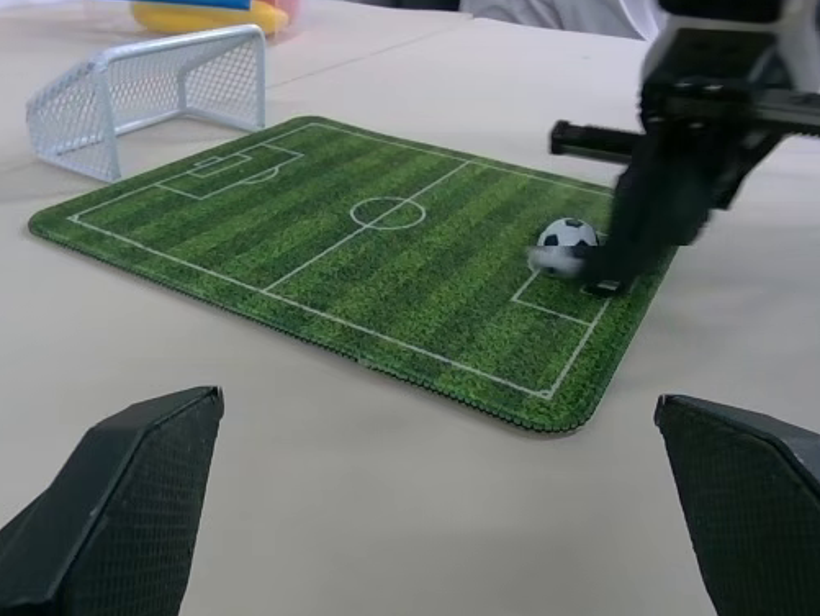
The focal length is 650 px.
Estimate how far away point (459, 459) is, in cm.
16.9
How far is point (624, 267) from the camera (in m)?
0.226
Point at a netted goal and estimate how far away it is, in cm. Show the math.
Position in the image: (151, 92)
Edges: (30, 143), (264, 60)
Size in the image = sqrt((264 - 30)^2 + (143 - 60)^2) = 248 px
Real size ≈ 12.7 cm
Distance from the camera = focal length * real size / size in the image = 650 * 12.7 / 248 = 33.3 cm
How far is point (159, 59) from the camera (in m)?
0.295
